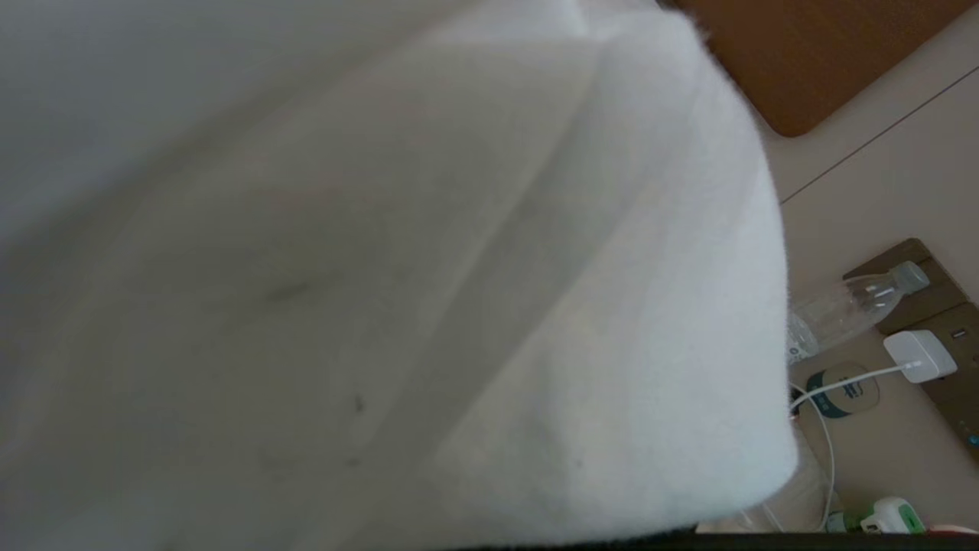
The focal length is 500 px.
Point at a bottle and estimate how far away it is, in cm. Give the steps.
Location: (834, 314)
Edges: (841, 282), (862, 331)
Size in pixels = sqrt((862 - 841)^2 + (331 - 282)^2) = 53 px
Actual size: about 7.4 cm
Distance = focal length * actual size / size in pixels = 500 * 7.4 / 53 = 69.8 cm
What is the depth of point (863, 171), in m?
0.699
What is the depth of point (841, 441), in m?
0.794
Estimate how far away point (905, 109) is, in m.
0.654
